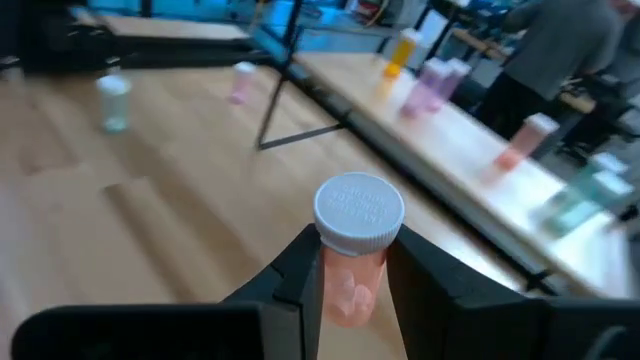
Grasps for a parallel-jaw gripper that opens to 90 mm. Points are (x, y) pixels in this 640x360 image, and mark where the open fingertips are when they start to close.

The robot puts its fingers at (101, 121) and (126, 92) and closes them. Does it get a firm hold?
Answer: Yes

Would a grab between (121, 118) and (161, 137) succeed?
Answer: No

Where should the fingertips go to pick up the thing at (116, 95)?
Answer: [[88, 103], [138, 108]]

